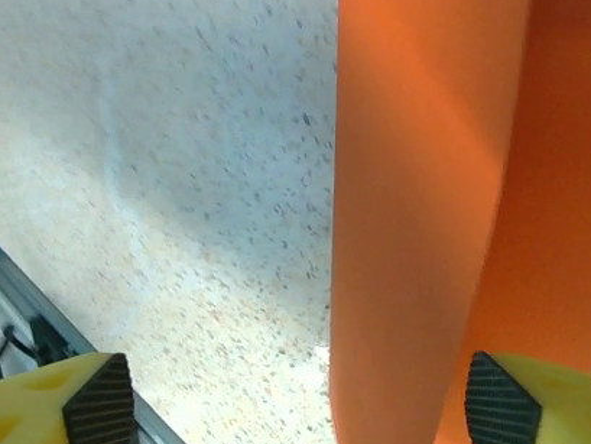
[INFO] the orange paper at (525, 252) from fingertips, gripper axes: 7 cm right, 2 cm down, 7 cm forward
